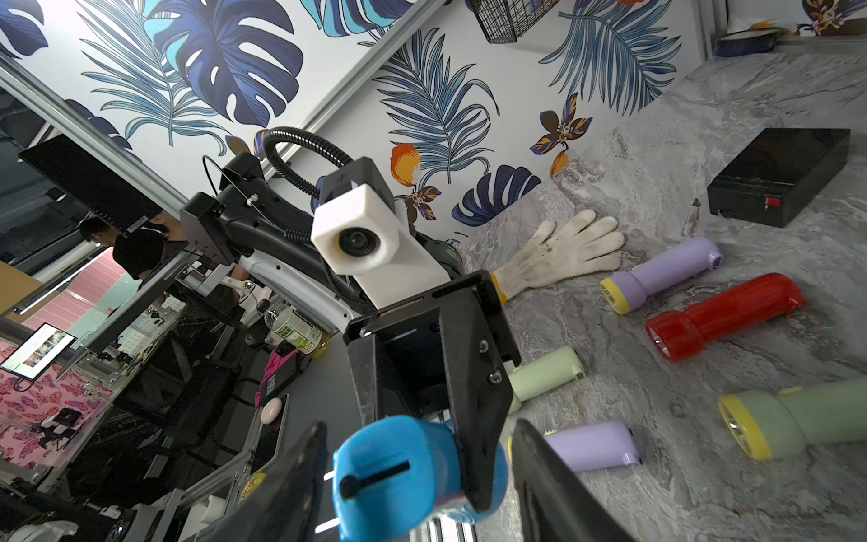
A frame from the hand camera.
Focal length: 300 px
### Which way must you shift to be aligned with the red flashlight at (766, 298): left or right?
right

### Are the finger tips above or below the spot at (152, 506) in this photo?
above

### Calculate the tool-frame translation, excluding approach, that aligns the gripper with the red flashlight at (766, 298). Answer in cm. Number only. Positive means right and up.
[33.0, -6.8]

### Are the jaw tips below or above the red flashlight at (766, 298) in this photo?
below

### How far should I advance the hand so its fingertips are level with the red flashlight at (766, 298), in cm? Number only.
18.7

